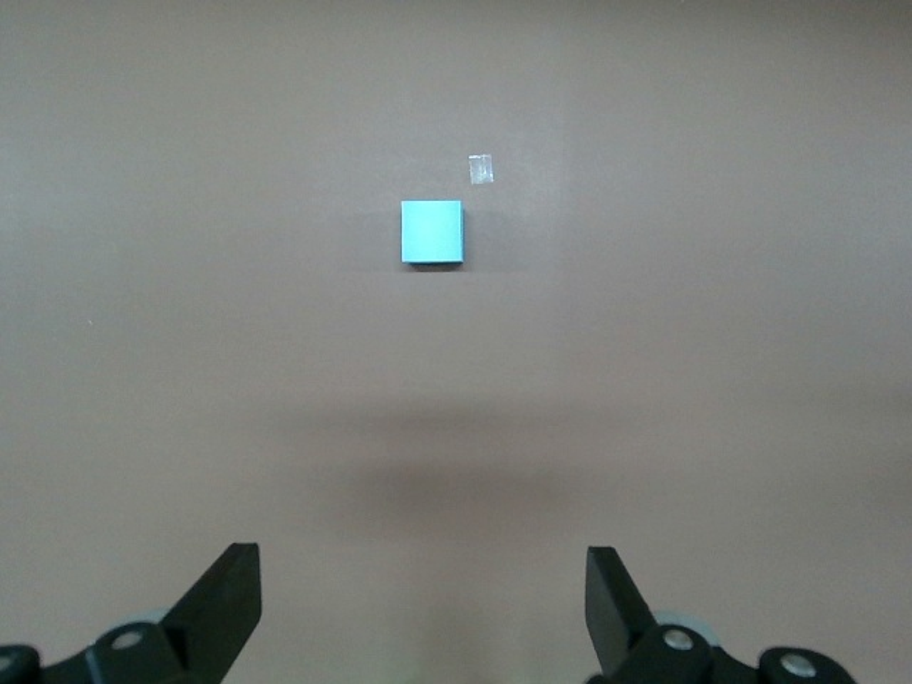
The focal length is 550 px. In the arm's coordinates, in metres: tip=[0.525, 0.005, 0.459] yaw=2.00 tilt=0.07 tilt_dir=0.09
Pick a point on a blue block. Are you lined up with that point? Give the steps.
Blue block: at (432, 221)
Going straight down, the gripper lands at: (461, 340)
Gap right in the image ~ -0.026 m
Gap up in the image ~ 0.128 m
Image right, in the arm's axes = (cos(yaw), sin(yaw)) = (cos(2.00), sin(2.00)) = (-0.416, 0.909)
Image up, in the arm's axes = (-sin(yaw), cos(yaw)) = (-0.909, -0.416)
Move = gap right * image right + gap up * image up = -0.026 * (-0.416, 0.909) + 0.128 * (-0.909, -0.416) = (-0.106, -0.077) m
New position = tip + move = (0.525, 0.005) + (-0.106, -0.077) = (0.419, -0.072) m
Length of the move = sqrt((-0.106)**2 + (-0.077)**2) = 0.131 m
Lined up (within 0.02 m)? 0.131 >= 0.02, so no
